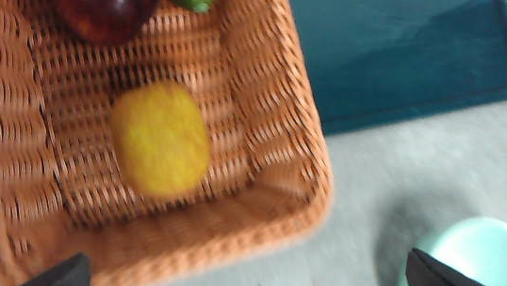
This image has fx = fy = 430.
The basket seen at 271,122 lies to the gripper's right.
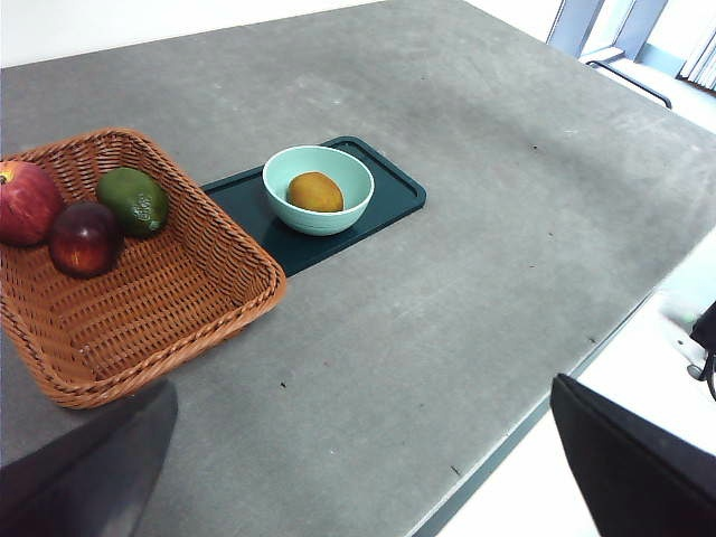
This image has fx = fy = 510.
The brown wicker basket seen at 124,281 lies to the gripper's left.
